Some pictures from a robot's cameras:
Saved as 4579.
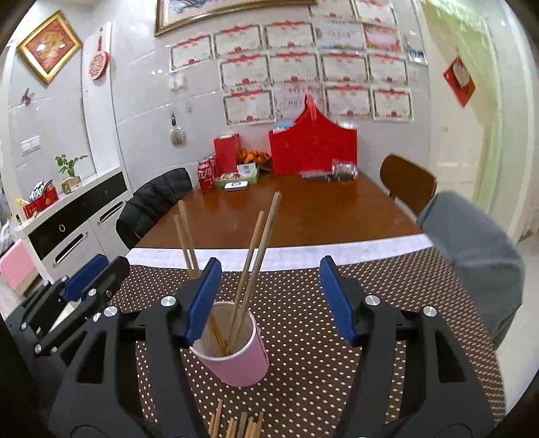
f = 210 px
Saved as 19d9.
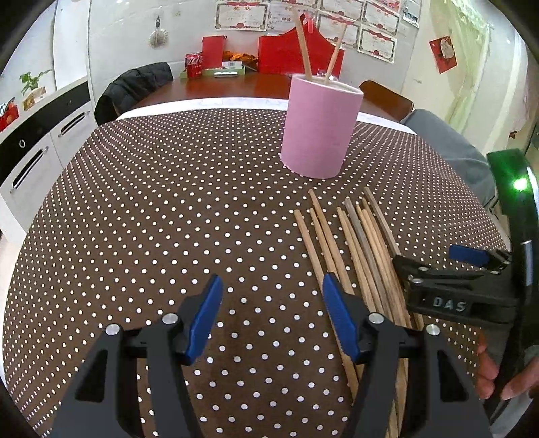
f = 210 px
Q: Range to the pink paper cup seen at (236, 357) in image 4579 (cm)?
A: About 15.9 cm from the camera.
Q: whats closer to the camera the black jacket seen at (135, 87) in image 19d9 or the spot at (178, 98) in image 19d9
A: The spot at (178, 98) in image 19d9, by the look of it.
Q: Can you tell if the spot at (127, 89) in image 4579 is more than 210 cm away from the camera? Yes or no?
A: No.
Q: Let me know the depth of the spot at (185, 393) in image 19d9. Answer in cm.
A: That's 4.2 cm.
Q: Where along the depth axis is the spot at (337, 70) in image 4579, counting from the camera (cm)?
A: Looks like 87.9 cm.
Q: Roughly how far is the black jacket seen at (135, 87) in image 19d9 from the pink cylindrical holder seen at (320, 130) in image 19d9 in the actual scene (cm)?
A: About 72.7 cm apart.
